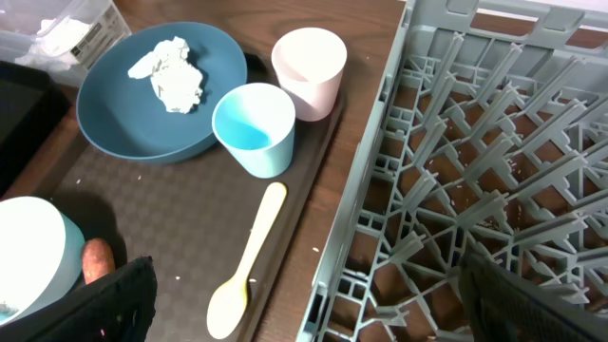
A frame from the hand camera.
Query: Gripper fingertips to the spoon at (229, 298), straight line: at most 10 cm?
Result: no
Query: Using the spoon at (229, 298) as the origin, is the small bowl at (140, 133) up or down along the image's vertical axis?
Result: up
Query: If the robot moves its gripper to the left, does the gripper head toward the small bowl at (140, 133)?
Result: yes
